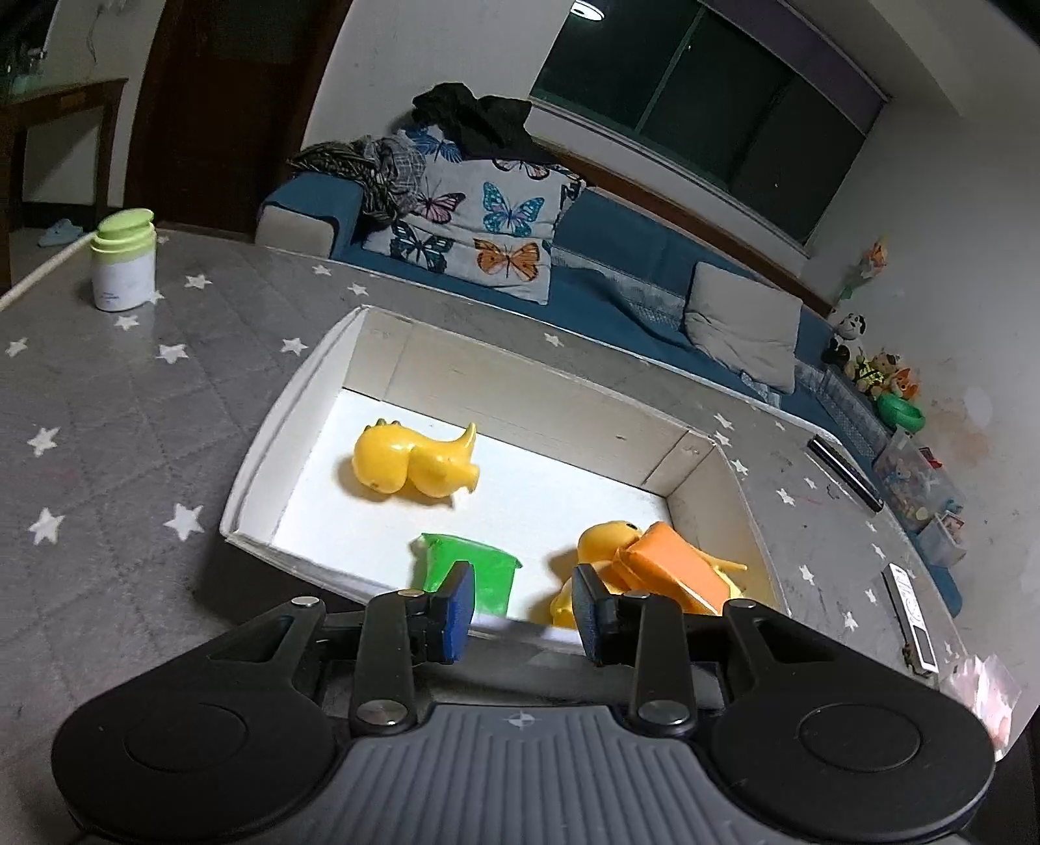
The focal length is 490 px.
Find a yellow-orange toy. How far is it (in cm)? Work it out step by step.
Location: (391, 455)
Edges: (352, 455), (471, 462)
Apparent size = √((471 − 352)² + (462 − 455)²) = 119 px
Real size ≈ 6.8 cm
Depth = focal length × real size / apparent size = 490 × 6.8 / 119 = 28.0 cm
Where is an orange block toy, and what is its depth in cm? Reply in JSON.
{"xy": [662, 564], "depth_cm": 21.7}
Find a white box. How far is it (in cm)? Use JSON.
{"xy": [569, 455], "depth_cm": 36.6}
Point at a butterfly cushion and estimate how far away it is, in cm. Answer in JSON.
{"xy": [485, 218], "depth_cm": 141.4}
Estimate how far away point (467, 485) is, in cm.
28.3
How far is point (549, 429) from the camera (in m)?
0.351
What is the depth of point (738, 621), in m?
0.087
